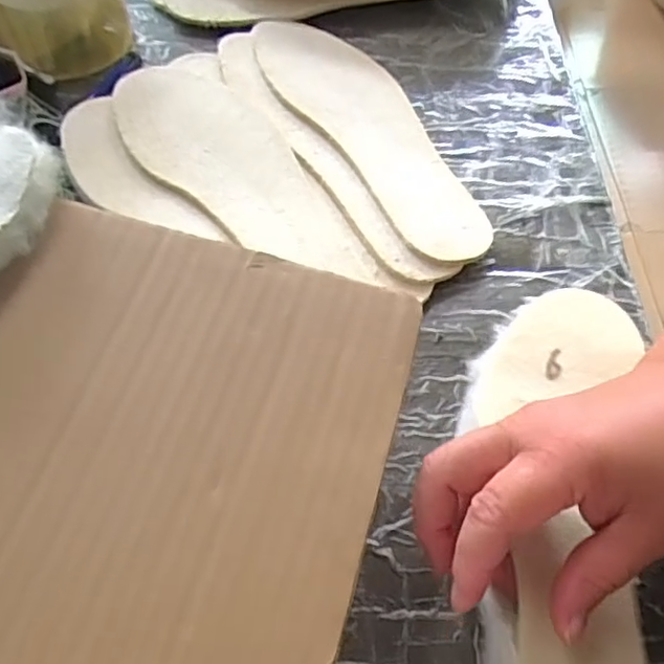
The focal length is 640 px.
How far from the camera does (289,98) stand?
1.544ft

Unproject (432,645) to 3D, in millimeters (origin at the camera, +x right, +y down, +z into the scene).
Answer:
(48, 150, 304)

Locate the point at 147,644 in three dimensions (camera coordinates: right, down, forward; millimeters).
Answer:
(-64, 108, 221)

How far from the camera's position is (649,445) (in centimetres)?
23.7

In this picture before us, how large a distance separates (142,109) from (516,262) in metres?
0.273

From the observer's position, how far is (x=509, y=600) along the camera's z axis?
273 millimetres

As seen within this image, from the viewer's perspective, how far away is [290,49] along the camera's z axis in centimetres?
50.5

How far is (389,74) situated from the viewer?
51.6 centimetres

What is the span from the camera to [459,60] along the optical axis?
1.756 feet

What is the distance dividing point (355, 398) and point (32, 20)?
376 mm

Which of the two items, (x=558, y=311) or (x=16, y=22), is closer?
(x=558, y=311)

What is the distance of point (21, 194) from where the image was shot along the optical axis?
28.0cm

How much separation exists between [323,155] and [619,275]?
0.702 ft

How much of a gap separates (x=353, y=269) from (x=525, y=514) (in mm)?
209

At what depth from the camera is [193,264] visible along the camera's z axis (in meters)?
0.291

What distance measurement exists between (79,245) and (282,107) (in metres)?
0.227

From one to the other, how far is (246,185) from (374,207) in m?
0.085

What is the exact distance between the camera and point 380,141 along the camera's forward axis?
464mm

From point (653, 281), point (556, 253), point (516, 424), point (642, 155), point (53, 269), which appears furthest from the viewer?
point (642, 155)

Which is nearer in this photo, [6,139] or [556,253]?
[6,139]

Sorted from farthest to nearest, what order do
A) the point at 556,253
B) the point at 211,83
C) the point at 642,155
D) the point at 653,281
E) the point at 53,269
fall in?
1. the point at 642,155
2. the point at 653,281
3. the point at 211,83
4. the point at 556,253
5. the point at 53,269

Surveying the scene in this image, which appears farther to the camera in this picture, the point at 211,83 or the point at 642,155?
the point at 642,155

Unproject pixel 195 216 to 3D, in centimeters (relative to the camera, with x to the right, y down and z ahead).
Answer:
(-8.5, -7.2, 40.0)
